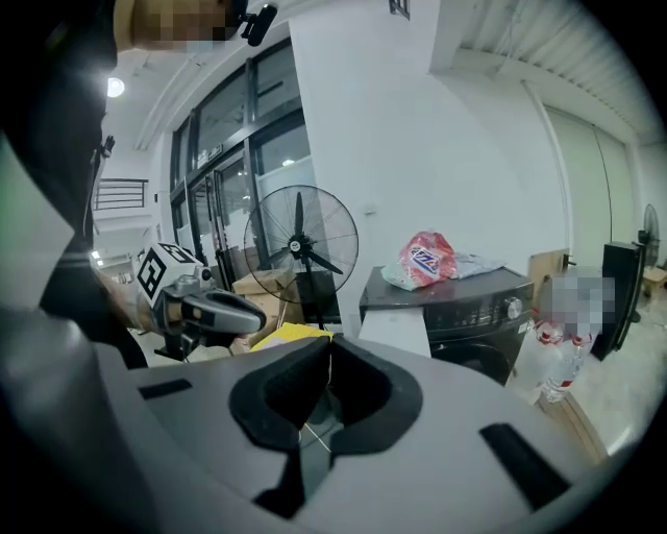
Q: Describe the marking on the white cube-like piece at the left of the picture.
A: It has bold black square, diamond-like marker patterns on a white background.
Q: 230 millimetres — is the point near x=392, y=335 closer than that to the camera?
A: No.
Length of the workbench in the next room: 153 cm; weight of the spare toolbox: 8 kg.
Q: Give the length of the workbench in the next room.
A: The workbench in the next room is 153 cm long.
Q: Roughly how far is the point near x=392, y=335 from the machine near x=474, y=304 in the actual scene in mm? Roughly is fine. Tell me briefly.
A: It comes to 261 millimetres.
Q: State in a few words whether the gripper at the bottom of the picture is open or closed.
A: Slightly open
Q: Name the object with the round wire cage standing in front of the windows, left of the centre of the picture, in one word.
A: Fan
